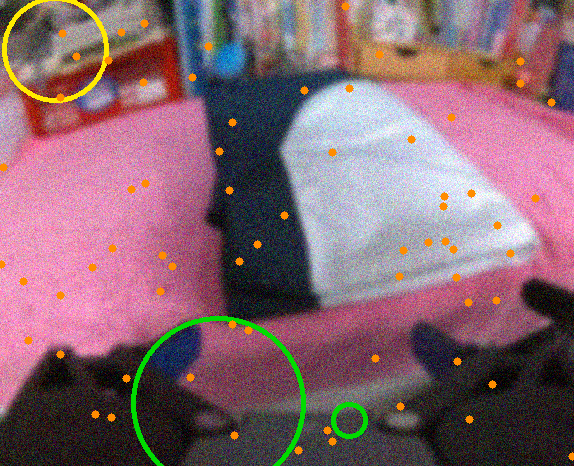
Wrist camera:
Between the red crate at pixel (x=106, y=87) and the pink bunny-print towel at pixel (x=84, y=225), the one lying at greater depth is the red crate.
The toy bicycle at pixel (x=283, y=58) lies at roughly 60.1 cm from the camera.
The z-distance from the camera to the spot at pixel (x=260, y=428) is 5.6 cm.
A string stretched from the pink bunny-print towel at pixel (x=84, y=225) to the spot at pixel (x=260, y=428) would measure 29.4 cm.
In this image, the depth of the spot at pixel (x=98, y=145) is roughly 43.2 cm.
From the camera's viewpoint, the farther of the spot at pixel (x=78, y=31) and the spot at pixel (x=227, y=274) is the spot at pixel (x=78, y=31).
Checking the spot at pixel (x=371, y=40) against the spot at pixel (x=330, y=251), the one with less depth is the spot at pixel (x=330, y=251).
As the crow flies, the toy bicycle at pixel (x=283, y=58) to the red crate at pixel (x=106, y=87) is 36.5 cm.
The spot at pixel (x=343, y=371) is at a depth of 16.8 cm.
